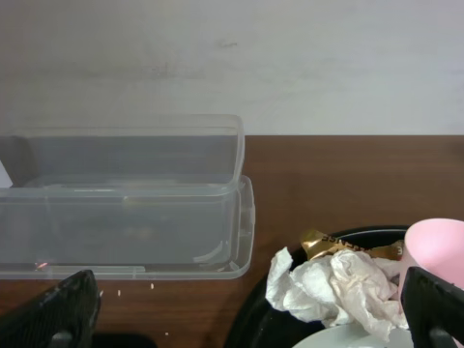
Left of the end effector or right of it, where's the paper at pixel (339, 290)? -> Right
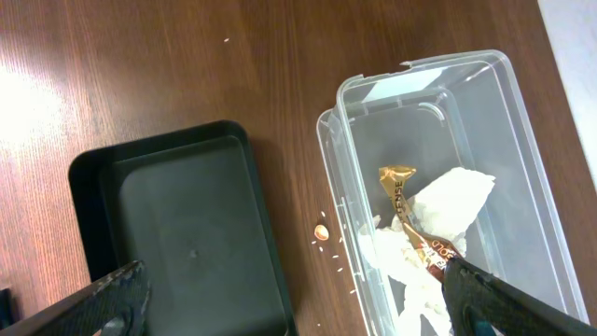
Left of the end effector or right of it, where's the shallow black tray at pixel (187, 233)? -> Left
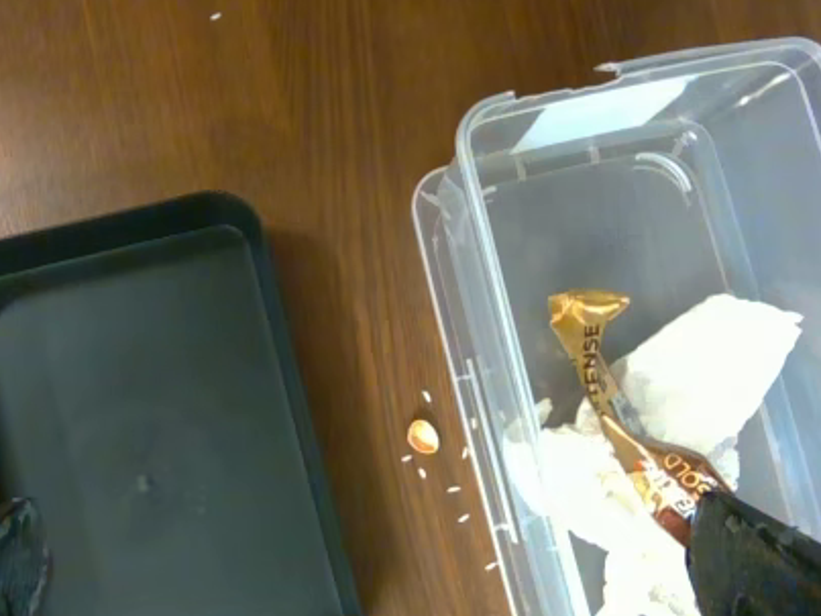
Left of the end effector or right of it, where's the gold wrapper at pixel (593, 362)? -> Right
